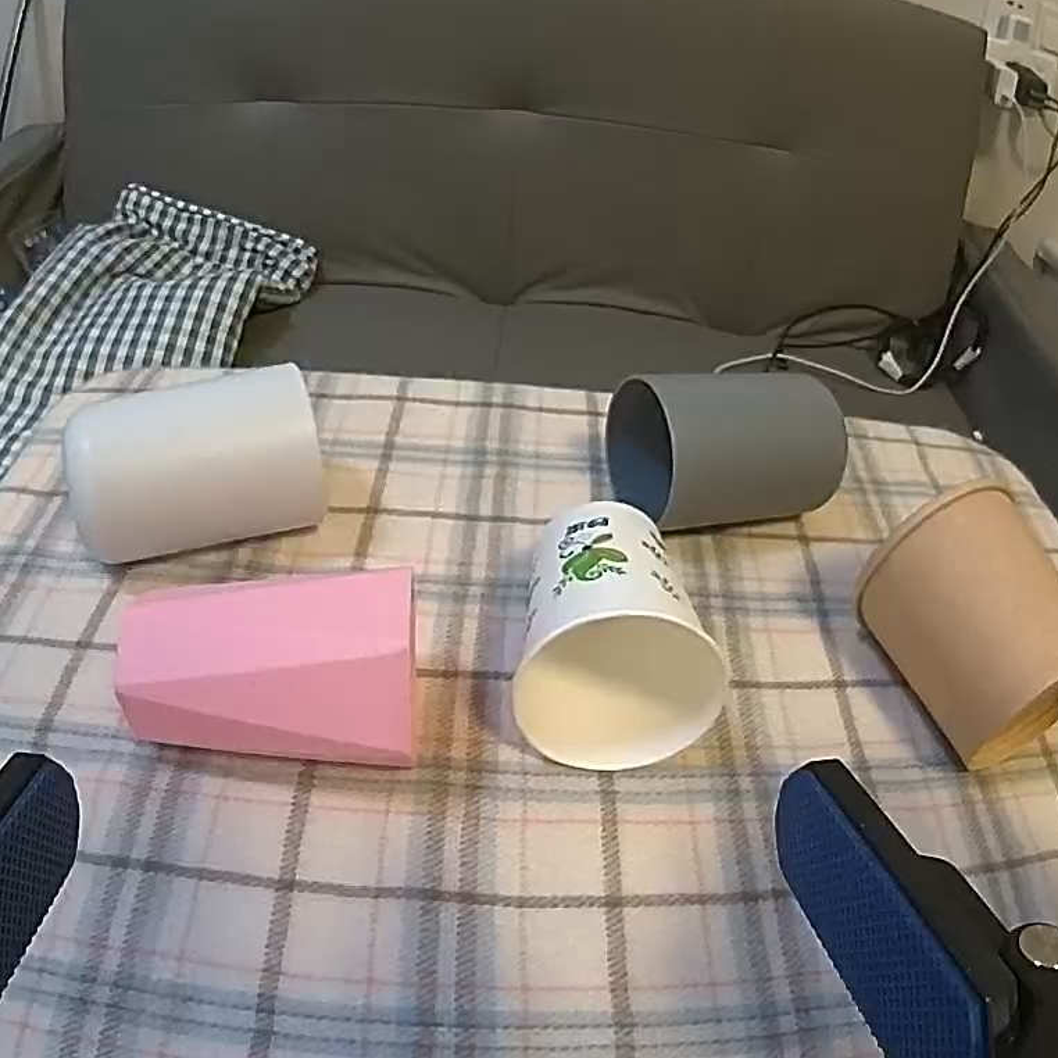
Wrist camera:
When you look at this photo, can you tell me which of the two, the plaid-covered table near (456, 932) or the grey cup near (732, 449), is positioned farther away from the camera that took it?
The grey cup is further away.

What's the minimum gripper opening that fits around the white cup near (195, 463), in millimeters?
I'd estimate 69 mm.

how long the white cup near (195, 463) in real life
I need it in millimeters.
Looks like 103 mm.

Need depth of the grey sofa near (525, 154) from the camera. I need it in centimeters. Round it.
It's 91 cm away.

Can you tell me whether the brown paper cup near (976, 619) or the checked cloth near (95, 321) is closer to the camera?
It's the brown paper cup.

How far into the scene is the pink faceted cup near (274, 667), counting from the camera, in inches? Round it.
The camera is 10 in from the pink faceted cup near (274, 667).

